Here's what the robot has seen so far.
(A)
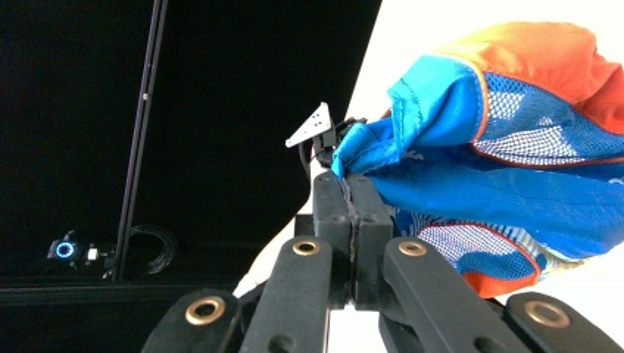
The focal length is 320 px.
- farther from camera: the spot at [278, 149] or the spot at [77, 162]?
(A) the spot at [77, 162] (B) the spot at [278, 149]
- B
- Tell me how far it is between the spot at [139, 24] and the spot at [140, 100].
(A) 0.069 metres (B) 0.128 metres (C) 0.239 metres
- C
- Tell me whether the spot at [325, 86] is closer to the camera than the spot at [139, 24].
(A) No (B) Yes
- A
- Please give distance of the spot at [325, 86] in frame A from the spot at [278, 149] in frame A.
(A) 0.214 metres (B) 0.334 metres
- B
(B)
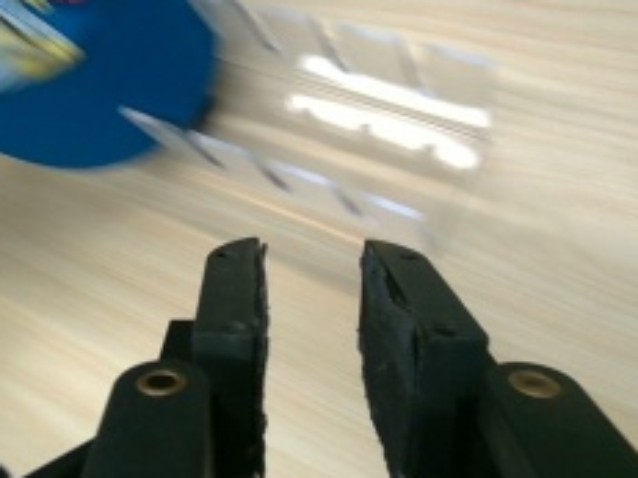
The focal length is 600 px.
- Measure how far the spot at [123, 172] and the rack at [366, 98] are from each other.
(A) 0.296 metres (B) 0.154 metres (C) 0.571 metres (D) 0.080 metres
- B
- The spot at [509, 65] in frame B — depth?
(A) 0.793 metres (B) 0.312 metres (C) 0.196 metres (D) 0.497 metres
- B
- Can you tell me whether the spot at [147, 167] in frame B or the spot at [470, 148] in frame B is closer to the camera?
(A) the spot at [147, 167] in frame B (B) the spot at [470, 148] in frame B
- B
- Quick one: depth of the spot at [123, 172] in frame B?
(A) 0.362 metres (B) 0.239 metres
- A
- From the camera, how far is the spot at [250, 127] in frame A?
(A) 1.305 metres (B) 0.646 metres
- A
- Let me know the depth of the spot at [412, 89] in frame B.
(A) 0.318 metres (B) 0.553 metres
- A
